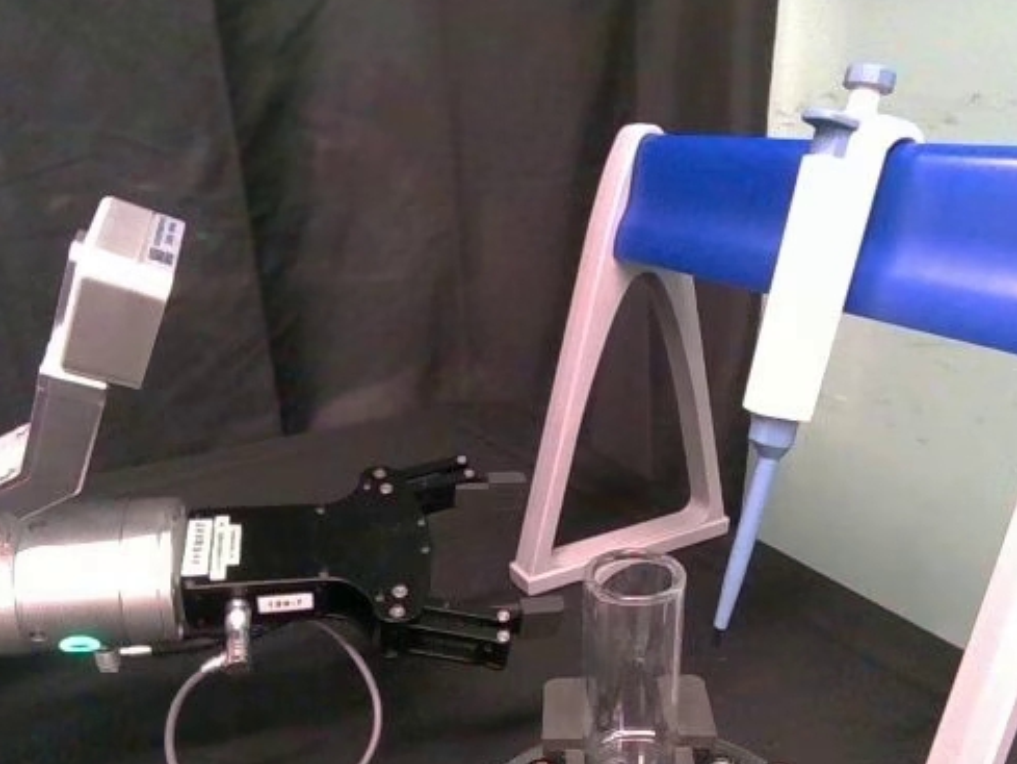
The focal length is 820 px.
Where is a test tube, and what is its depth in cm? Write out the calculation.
Position in the image: (639, 648)
Edges: (590, 709), (673, 711)
Size in pixels = √((673 - 590)² + (711 - 709)²) = 83 px
True size ≈ 1.4 cm
Distance from the camera = focal length · true size / size in pixels = 820 · 1.4 / 83 = 13.8 cm
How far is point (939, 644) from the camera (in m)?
0.47
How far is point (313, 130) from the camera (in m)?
0.69
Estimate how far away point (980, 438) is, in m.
0.74
